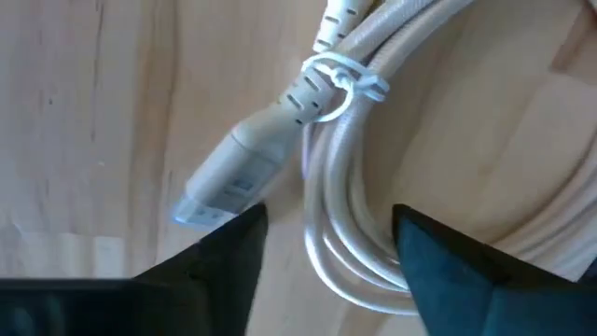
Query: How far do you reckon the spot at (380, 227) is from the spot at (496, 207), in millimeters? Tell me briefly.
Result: ~45 mm
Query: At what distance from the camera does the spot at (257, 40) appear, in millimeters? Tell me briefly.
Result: Close to 87 mm.
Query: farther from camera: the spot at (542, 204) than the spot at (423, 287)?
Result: yep
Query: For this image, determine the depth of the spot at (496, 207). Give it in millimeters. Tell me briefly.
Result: That's 108 mm.
